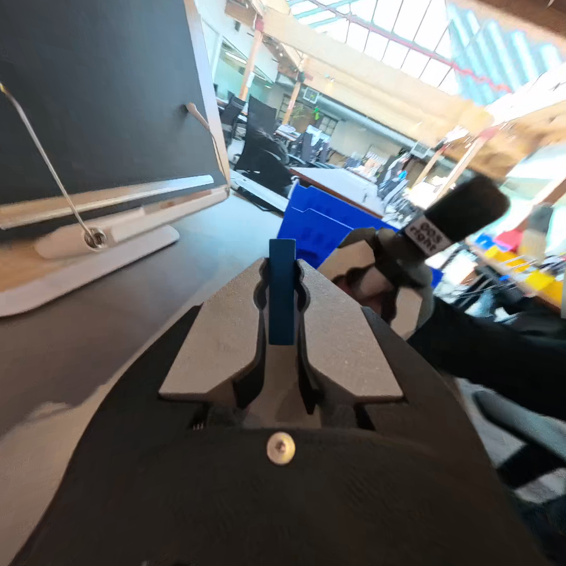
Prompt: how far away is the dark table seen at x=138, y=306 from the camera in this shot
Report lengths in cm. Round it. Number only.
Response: 22

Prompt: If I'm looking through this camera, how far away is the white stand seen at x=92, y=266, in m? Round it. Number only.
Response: 0.23

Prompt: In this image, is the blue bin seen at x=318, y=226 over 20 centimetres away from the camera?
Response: yes

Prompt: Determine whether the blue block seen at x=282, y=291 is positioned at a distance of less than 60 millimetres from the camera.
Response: no

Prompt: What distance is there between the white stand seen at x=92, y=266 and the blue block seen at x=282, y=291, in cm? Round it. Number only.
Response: 21

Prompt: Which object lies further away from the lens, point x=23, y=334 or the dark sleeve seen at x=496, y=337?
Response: dark sleeve seen at x=496, y=337

